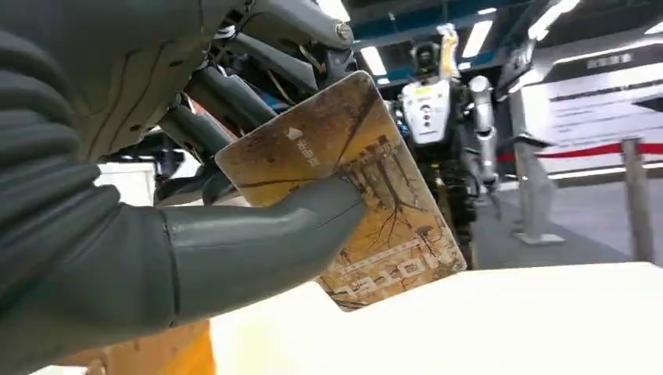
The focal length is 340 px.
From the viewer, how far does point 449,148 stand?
2.083m

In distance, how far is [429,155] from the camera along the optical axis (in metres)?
2.180

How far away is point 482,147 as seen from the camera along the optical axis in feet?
6.333

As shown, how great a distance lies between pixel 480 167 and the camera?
195.4 centimetres

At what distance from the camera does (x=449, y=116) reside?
1.974 metres
